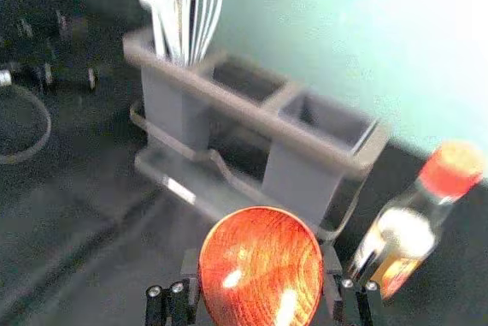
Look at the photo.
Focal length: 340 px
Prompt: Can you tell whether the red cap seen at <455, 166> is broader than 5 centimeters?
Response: no

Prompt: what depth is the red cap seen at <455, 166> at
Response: ~21.2 centimeters

